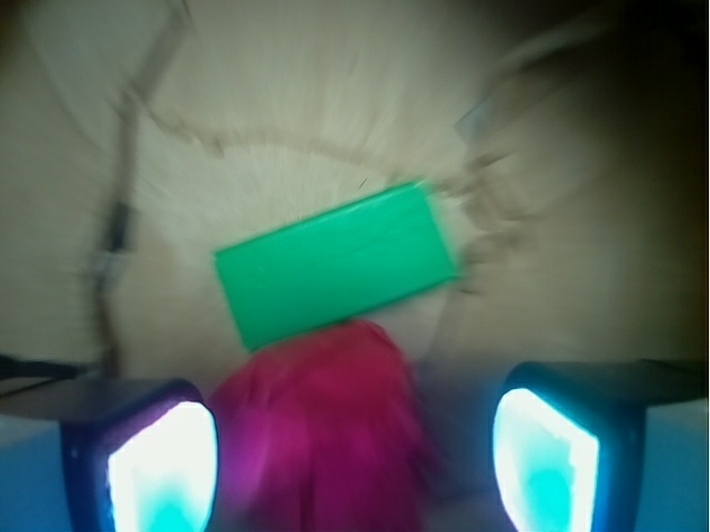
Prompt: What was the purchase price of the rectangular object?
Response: The photo cannot show that.

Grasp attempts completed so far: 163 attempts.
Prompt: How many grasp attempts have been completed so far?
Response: A total of 163 attempts have been completed so far.

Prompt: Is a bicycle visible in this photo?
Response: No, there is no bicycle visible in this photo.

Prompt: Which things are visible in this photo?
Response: A green rectangular block, a blurred reddish-pink object, two gripper fingers and a pale surface with dark lines are visible.

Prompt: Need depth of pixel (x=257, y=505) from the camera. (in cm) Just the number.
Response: 9.6

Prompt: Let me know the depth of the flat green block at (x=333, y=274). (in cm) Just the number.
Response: 9.9

